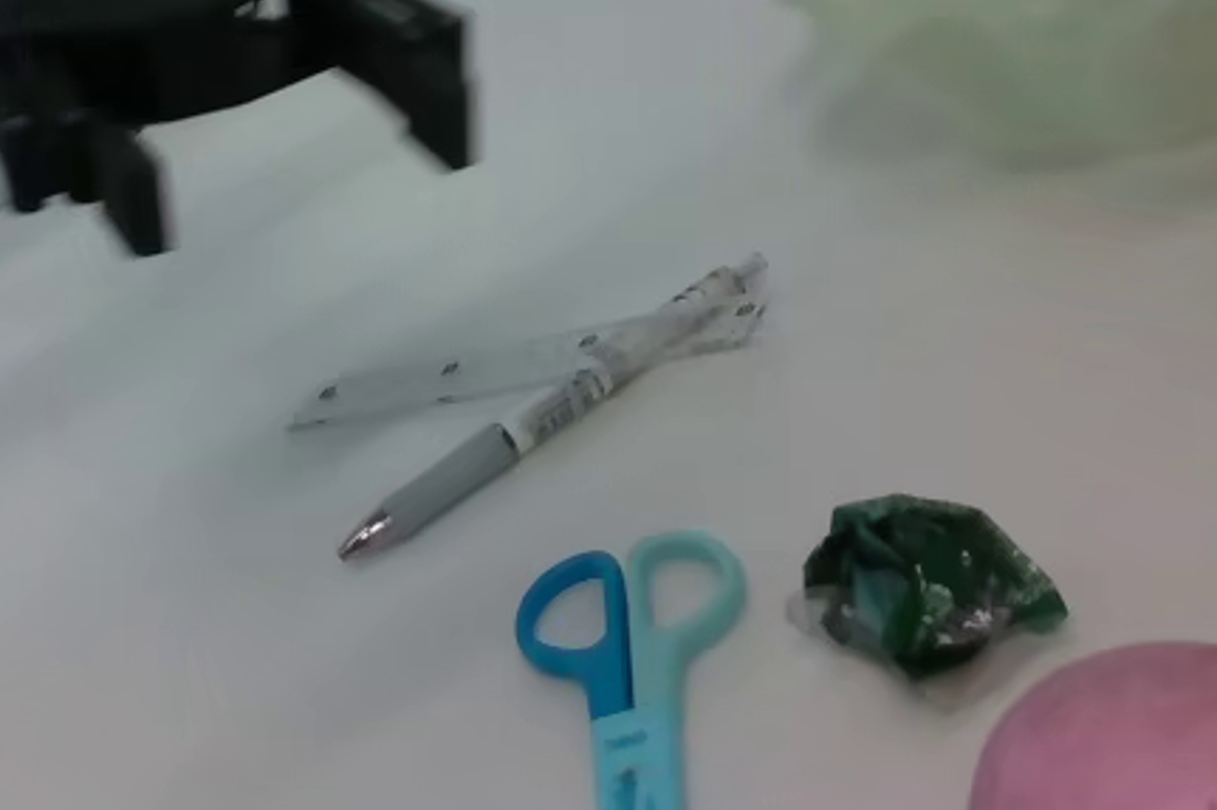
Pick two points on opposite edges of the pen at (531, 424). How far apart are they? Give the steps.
True size ≈ 14.9 cm
Edges: (345, 560), (761, 257)
Size in the image = √((761 - 345)² + (560 - 257)²) = 515 px
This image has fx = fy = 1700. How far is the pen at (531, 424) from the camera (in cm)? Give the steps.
Distance from the camera = focal length · true size / size in the image = 1700 · 14.9 / 515 = 49.2 cm
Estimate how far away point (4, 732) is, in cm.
45.3
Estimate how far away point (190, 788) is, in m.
0.40
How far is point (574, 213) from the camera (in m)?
0.58
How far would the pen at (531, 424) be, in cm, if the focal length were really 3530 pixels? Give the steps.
Distance from the camera = focal length · true size / size in the image = 3530 · 14.9 / 515 = 102.1 cm
